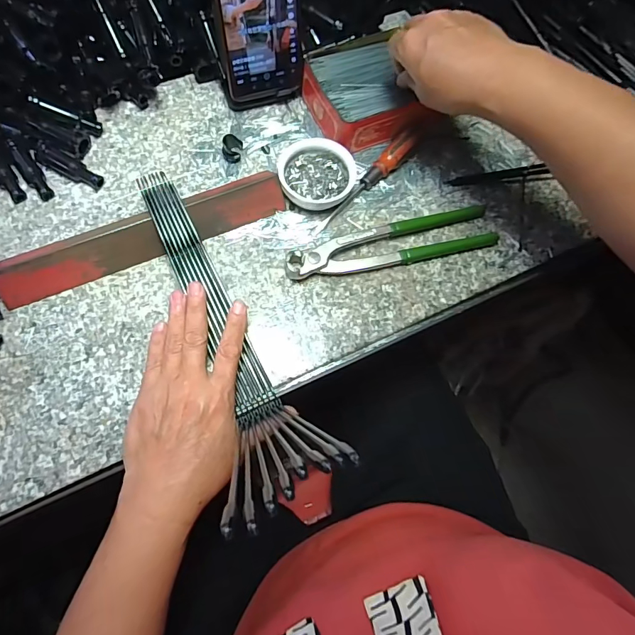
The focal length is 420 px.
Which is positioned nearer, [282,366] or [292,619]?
[292,619]

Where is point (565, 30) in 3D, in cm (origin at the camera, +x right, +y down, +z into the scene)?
(24.3, -28.7, 42.0)

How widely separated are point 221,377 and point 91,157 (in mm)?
271

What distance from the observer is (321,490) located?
2.002 feet

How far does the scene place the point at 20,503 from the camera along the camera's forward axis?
302 millimetres

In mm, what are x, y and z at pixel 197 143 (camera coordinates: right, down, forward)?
(-127, -183, 415)

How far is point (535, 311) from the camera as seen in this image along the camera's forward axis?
888mm

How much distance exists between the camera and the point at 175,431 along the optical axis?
0.989 ft

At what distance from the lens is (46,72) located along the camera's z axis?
373 millimetres

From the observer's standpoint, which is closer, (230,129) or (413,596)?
(413,596)

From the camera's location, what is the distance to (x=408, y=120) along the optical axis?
1.337 feet

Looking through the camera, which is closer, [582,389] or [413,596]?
[413,596]

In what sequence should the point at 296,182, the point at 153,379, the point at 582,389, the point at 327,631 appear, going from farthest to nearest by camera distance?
1. the point at 582,389
2. the point at 296,182
3. the point at 153,379
4. the point at 327,631

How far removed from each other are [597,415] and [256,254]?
3.611ft

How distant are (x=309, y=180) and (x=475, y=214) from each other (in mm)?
167

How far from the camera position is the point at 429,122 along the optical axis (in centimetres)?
42.3

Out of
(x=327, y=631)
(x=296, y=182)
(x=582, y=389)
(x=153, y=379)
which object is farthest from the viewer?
(x=582, y=389)

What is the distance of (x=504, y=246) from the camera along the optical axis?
421 mm

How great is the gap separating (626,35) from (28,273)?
593 mm

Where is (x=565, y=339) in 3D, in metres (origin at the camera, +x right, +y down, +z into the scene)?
(0.629, 0.046, 1.173)

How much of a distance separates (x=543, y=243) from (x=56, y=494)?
47.4 centimetres

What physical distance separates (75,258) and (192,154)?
15.8cm

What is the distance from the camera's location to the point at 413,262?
0.400 meters
